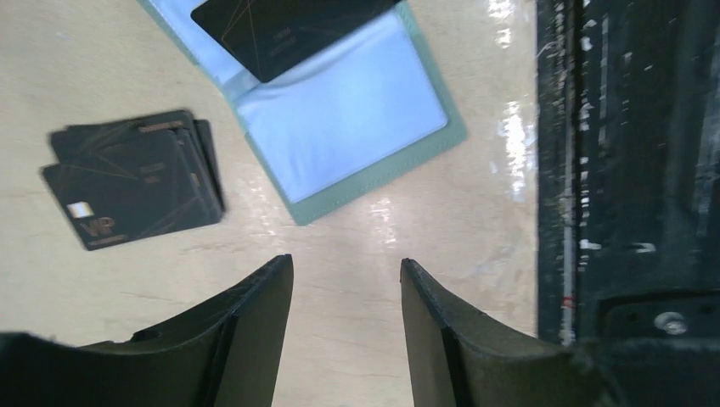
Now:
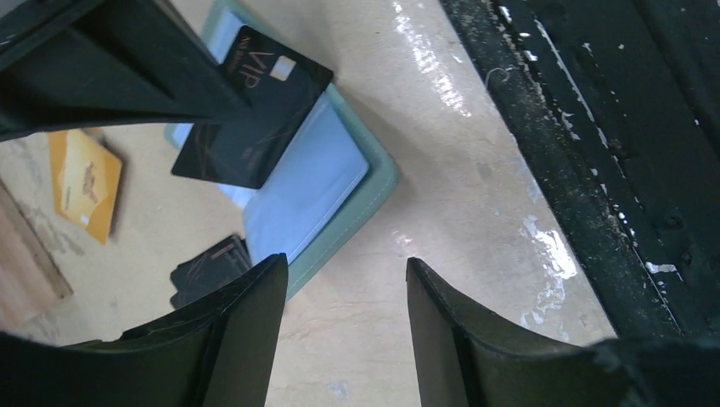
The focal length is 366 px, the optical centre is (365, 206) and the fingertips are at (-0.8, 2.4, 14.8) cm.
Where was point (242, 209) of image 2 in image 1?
[216, 87]
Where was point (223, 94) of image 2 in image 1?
out of view
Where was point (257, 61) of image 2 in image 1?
out of view
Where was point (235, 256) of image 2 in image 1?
[182, 137]
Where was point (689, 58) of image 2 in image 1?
[680, 96]
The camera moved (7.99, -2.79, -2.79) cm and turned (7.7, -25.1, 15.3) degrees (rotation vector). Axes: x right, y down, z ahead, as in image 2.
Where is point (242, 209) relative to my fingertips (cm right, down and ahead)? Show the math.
In image 1: (216, 87)
Lens distortion: small
Without the rotation = (216, 87) rotated by (-7.7, 25.1, -15.3) degrees = (367, 165)
Parallax in x = 367 - 242 = 125 px
Pixels from centre = 367 - 365 = 2 px
Depth = (focal length · move right - pixels from centre · move ahead) / parallax = (366 · 7.99 - 2 · (-2.79)) / 125 = (2924.34 - (-5.58)) / 125 = 2929.92 / 125 = 23.4 cm
Right of the camera = (x - centre x) · depth / focal length = (242 - 365) · 23.4 / 366 = -7.9 cm
Down from the camera = (y - centre y) · depth / focal length = (209 - 206) · 23.4 / 366 = 0.2 cm
From the fingertips = (right, down, depth) - fingertips = (-7.9, 0.2, 23.4) - (-0.8, 2.4, 14.8) = (-7.1, -2.2, 8.6) cm
If I closed now, would that point be between the fingertips? no
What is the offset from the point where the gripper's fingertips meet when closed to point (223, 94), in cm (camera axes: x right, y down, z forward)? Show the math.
In image 1: out of view, so can't triangulate
Depth ≈ 15.9 cm
Right of the camera = (x - centre x) · depth / focal length = (223 - 365) · 15.9 / 366 = -6.2 cm
Down from the camera = (y - centre y) · depth / focal length = (94 - 206) · 15.9 / 366 = -4.9 cm
From the fingertips = (right, down, depth) - fingertips = (-6.2, -4.9, 15.9) - (-0.8, 2.4, 14.8) = (-5.4, -7.3, 1.1) cm
If I closed now, would that point be between the fingertips? no
